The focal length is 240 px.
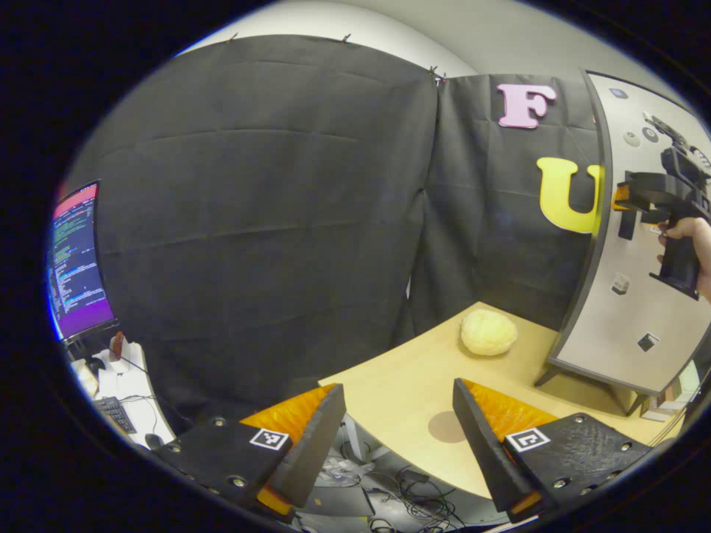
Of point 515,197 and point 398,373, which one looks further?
point 515,197

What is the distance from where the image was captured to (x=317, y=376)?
108.6 centimetres

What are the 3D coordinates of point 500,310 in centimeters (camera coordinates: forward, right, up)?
(89.5, 64.0, -22.9)

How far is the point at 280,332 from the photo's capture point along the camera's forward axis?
3.062 ft

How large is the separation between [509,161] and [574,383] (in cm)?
101.7

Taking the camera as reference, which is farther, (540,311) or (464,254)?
(464,254)

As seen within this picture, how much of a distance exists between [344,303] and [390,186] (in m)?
0.625

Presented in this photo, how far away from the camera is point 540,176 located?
26.09 inches

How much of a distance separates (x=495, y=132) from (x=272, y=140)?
94.1 centimetres

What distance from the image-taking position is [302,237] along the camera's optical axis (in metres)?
0.870

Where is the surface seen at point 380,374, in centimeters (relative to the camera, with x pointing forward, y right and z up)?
(58.6, 5.7, -33.7)

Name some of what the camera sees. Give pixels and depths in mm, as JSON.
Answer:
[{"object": "counter", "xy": [408, 378], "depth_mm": 559}, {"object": "round brown coaster", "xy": [446, 427], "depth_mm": 378}]

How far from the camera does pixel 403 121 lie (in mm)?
901

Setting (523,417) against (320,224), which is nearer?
(523,417)

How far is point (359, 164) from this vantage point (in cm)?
88.0

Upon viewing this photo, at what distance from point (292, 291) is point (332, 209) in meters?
0.392

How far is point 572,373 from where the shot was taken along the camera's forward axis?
0.423m

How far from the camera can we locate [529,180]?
2.323 feet
